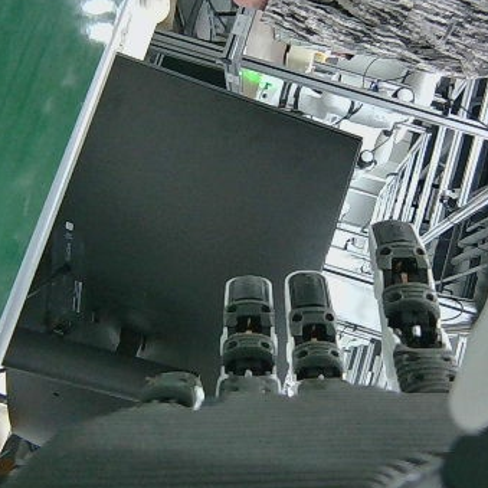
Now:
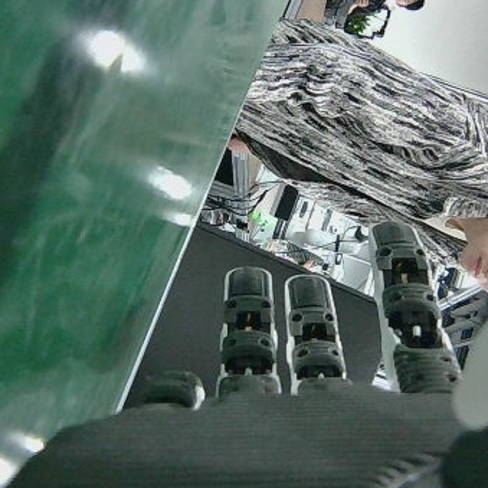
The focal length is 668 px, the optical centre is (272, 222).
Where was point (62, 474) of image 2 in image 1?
on the gripper
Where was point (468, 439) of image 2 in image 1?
on the gripper
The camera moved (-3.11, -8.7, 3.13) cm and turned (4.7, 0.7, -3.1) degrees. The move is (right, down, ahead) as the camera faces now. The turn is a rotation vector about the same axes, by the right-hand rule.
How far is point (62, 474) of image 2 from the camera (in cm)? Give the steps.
In image 1: it moves with the camera, so can't triangulate
Depth by eye ≈ 8.3 cm
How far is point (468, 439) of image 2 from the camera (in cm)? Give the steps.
In image 1: it moves with the camera, so can't triangulate
Depth by eye ≈ 7.8 cm
